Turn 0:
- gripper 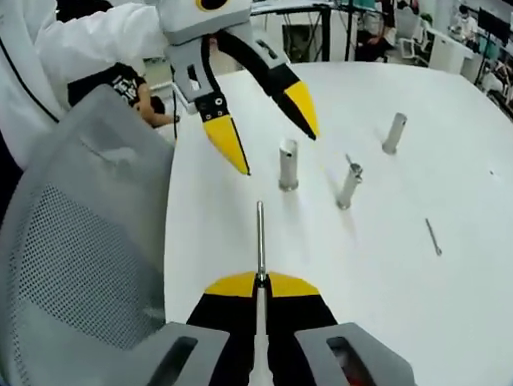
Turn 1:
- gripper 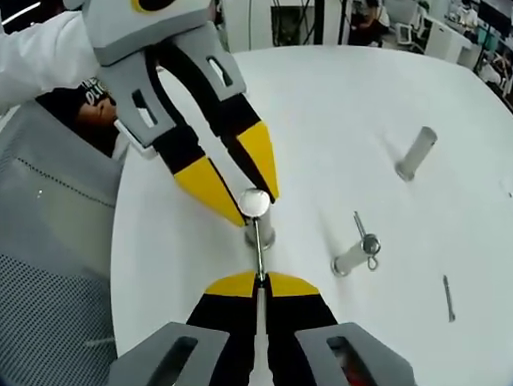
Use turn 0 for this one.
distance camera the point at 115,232 Roughly 21.0 cm from the viewpoint.
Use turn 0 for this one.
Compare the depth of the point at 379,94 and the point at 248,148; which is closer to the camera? The point at 248,148 is closest.
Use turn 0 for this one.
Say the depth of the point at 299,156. Estimated at 29.1 cm.
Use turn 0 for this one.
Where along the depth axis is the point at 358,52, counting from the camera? Somewhere near 167.4 cm.
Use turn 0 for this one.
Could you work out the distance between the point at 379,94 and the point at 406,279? Around 39.3 cm.
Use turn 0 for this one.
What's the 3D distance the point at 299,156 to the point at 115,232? Just about 26.0 cm.
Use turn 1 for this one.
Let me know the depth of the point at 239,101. The depth is 12.2 cm.
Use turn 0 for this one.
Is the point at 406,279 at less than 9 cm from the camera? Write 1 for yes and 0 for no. 0
